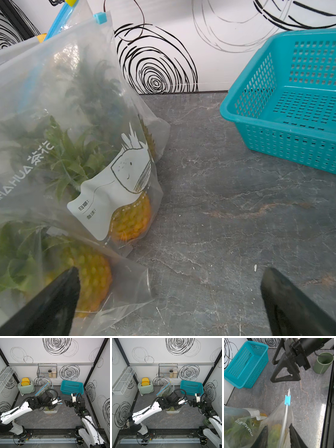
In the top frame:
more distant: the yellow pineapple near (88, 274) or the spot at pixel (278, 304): yellow pineapple near (88, 274)
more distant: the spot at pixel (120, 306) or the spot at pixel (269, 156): spot at pixel (269, 156)
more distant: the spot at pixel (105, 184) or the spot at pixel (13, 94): spot at pixel (105, 184)
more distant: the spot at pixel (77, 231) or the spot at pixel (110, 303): spot at pixel (110, 303)
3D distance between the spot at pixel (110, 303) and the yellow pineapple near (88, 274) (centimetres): 8.6
